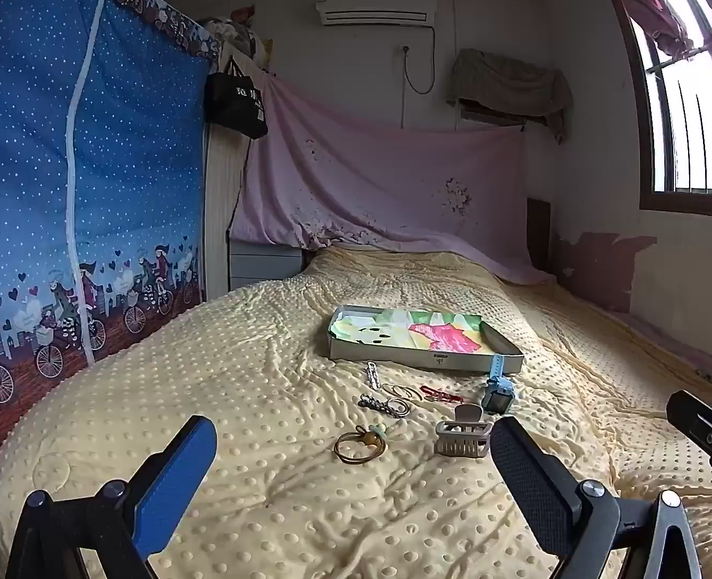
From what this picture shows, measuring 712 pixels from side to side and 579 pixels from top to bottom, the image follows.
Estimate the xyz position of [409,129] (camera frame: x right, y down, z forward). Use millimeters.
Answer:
(336, -1016, 1877)

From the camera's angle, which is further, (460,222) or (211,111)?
(460,222)

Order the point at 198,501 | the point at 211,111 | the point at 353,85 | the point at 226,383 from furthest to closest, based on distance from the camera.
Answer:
the point at 353,85 → the point at 211,111 → the point at 226,383 → the point at 198,501

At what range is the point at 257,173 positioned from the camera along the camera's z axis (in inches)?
68.27

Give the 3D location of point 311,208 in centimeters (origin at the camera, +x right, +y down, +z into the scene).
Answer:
(-23.8, -44.3, 173.3)

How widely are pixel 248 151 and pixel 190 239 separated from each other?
80.3cm

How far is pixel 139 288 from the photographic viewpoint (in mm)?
937

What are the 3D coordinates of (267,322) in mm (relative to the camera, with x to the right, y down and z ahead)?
(-181, 66, 649)

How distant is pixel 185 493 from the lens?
0.07 metres

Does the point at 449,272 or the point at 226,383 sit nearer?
the point at 226,383

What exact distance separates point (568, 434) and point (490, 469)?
0.17 meters

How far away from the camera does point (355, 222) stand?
1.72 metres

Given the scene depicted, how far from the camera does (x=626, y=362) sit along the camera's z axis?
2.394 feet

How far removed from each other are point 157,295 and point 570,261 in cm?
207.2

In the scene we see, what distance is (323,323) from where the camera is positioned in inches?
27.58

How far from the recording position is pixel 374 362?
1.694 ft

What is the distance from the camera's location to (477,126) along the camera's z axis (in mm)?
1829

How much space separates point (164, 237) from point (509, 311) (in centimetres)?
122.3

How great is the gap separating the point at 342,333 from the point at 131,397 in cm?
41.3

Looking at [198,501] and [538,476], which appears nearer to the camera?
[538,476]

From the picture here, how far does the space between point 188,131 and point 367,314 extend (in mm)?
1081

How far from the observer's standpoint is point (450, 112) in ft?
6.01

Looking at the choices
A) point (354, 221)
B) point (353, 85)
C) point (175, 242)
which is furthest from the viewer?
point (353, 85)
